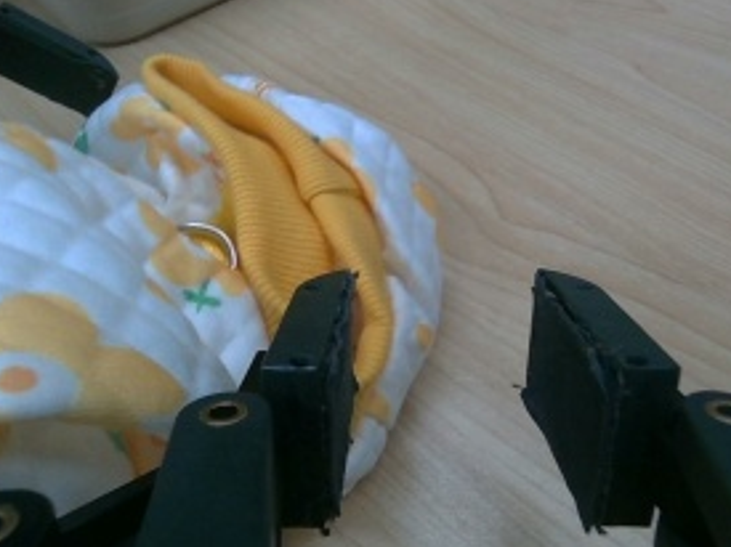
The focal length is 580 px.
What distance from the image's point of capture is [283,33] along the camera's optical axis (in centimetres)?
30.4

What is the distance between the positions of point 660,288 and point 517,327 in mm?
46

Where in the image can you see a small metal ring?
(211,242)

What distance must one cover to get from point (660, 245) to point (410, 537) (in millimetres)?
119

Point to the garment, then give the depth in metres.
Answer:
(102,293), 0.104 metres

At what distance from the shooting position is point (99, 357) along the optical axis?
0.096 metres

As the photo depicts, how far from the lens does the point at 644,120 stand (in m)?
0.220

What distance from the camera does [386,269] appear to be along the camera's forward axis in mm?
146

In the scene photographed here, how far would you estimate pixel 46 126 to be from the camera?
277 mm

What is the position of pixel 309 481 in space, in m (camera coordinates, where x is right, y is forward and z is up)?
(-0.007, 0.075, -0.027)

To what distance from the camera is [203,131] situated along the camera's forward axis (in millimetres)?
142

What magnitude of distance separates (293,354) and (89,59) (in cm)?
17.7

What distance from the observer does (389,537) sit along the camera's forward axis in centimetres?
13.6

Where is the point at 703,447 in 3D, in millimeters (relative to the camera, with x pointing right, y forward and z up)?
(37, 60, -19)

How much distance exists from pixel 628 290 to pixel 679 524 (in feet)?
0.377

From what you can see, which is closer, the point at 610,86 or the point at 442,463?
the point at 442,463

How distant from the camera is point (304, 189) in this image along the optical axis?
0.143 m

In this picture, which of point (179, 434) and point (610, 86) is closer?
point (179, 434)

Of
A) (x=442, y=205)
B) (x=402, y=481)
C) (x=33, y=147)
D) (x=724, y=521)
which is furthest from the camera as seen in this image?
(x=442, y=205)
